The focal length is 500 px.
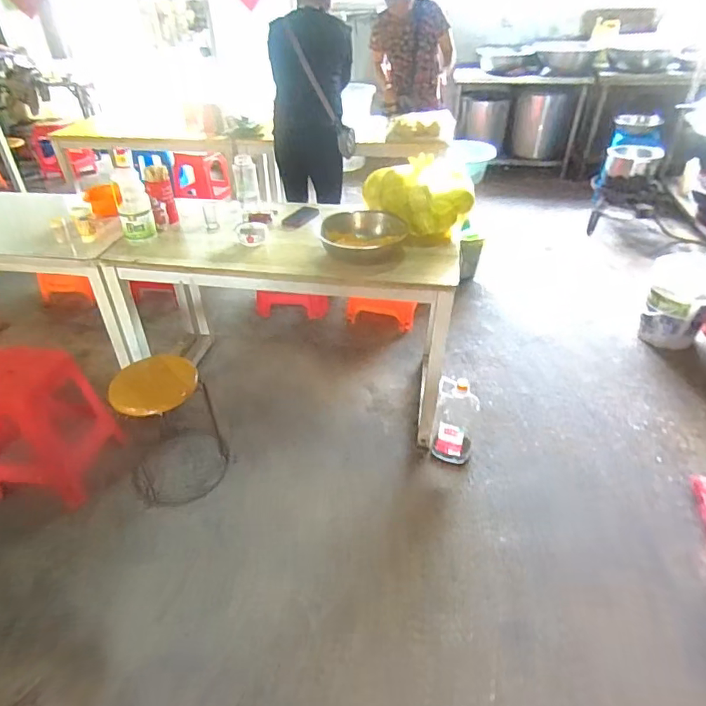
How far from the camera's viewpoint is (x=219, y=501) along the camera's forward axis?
1.713 meters

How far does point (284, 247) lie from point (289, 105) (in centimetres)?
115.2

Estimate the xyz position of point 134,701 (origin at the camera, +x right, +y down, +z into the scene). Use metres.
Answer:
(-0.560, 0.893, 1.198)

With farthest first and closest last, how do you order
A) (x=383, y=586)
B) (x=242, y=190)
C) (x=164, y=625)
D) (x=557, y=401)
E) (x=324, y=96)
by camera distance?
(x=324, y=96)
(x=557, y=401)
(x=242, y=190)
(x=383, y=586)
(x=164, y=625)

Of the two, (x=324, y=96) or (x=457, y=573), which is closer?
(x=457, y=573)

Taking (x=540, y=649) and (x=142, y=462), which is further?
(x=142, y=462)

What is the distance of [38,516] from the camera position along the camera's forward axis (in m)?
1.594

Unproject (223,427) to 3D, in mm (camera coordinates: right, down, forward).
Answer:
(-517, 298, 1936)

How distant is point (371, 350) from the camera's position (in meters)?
2.337

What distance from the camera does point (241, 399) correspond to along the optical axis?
81.80 inches

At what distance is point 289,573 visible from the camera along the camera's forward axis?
1503 mm

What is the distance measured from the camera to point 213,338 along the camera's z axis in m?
2.394

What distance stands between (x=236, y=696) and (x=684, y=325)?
2348mm

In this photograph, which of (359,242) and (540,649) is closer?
(540,649)

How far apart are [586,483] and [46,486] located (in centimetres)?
189.7

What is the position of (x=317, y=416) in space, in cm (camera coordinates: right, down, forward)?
(-14.9, 26.7, 204.0)

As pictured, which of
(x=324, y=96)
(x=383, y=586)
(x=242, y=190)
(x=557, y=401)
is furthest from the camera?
(x=324, y=96)

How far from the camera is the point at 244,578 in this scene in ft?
4.885

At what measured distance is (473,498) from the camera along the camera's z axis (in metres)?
1.737

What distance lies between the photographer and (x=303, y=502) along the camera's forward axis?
171.7cm

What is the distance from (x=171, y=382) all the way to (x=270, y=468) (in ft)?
1.625

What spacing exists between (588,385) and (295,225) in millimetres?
1429

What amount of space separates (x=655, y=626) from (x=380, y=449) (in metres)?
0.998
